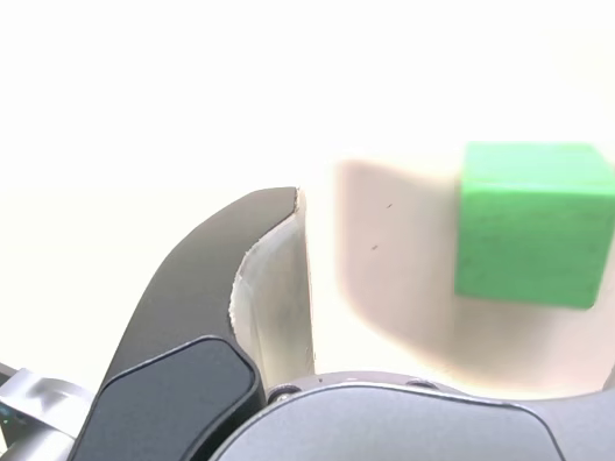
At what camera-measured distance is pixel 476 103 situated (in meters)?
0.153

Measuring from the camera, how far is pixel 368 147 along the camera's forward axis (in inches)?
6.81

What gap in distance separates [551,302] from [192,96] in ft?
0.496

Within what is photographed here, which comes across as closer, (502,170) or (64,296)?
(502,170)

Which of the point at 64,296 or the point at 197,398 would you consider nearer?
the point at 197,398

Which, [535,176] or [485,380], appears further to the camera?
[485,380]

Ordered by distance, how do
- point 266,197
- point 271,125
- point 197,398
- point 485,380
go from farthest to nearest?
point 485,380
point 271,125
point 266,197
point 197,398

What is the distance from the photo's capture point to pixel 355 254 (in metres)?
0.198

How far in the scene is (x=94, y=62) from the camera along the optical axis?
194 mm

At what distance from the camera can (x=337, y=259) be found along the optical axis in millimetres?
203

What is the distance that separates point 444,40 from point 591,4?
4.1cm

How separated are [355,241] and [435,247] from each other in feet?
0.108

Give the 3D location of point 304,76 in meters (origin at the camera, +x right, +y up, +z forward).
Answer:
(-0.001, 0.057, 0.168)

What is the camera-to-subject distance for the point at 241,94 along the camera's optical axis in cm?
17.9

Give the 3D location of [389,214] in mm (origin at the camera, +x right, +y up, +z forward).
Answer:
(33, 6, 184)

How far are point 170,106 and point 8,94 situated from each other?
9.3 cm

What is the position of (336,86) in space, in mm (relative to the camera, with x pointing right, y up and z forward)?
(10, 52, 166)

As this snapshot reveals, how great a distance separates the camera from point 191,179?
207 mm

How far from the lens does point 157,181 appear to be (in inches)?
8.43

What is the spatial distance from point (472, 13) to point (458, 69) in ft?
0.055

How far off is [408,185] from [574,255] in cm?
6.4

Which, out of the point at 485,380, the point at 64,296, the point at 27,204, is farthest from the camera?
the point at 64,296

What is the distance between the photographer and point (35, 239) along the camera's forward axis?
265 mm
